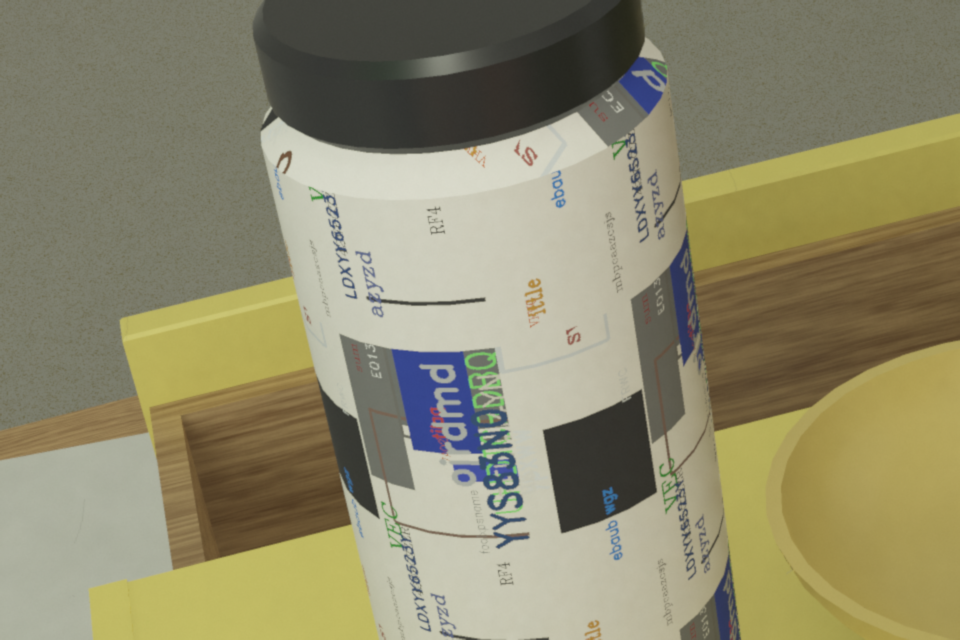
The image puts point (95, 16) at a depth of 3.603 m.
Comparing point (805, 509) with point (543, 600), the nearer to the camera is point (543, 600).
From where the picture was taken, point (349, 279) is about 0.336 m away.
